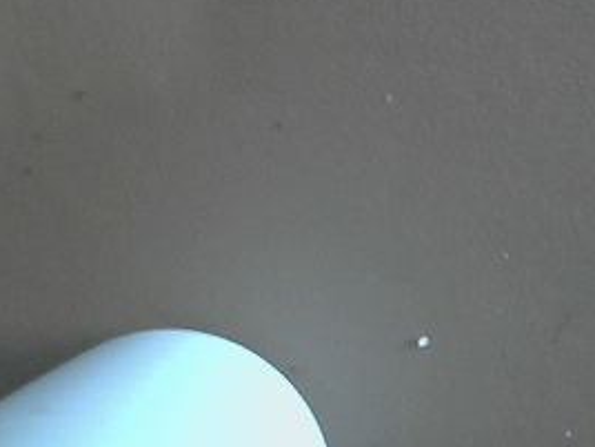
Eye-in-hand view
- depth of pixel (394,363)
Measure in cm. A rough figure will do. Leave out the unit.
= 19
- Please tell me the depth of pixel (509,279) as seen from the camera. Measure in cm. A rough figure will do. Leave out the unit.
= 19
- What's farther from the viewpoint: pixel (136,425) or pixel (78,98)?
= pixel (78,98)
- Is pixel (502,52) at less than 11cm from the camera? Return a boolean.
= False
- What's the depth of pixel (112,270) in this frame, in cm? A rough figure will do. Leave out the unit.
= 19
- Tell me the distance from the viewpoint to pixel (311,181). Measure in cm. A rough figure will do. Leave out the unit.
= 19
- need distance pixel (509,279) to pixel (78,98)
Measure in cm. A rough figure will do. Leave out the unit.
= 8
